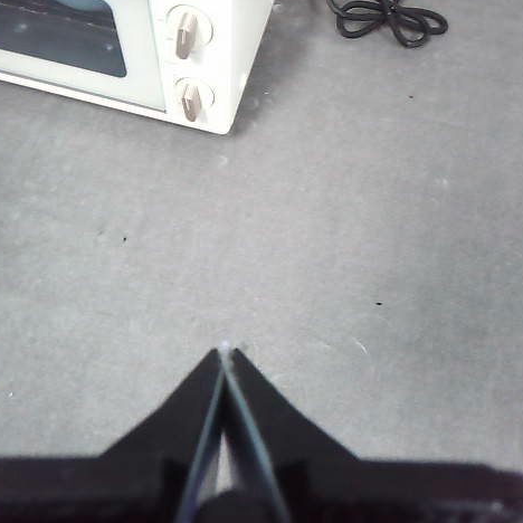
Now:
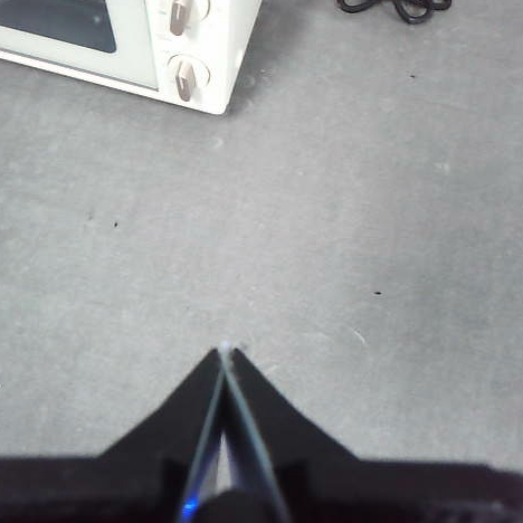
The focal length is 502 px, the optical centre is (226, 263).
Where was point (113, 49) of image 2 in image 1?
[123, 74]
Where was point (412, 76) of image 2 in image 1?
[411, 97]
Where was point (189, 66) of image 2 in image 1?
[195, 88]
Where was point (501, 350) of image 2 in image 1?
[502, 360]
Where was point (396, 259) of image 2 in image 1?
[396, 271]
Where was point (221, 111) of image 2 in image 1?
[226, 130]
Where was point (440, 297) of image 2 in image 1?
[441, 308]
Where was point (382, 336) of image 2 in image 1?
[384, 346]
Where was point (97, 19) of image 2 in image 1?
[110, 47]
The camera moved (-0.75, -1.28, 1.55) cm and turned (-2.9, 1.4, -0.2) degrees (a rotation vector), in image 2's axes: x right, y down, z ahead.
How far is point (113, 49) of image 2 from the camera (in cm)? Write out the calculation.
In image 1: (123, 74)
Lens distortion: small
Without the rotation = (123, 74) rotated by (2.9, -1.4, 0.2) degrees = (109, 43)
Disparity in y = 43 - 49 = -6 px, too small to triangulate
Depth ~ 43.0 cm
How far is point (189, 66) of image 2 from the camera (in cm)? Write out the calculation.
In image 1: (195, 88)
Lens distortion: small
Without the rotation = (195, 88) rotated by (2.9, -1.4, 0.2) degrees = (183, 58)
Disparity in y = 58 - 66 = -8 px, too small to triangulate
Depth ~ 41.4 cm
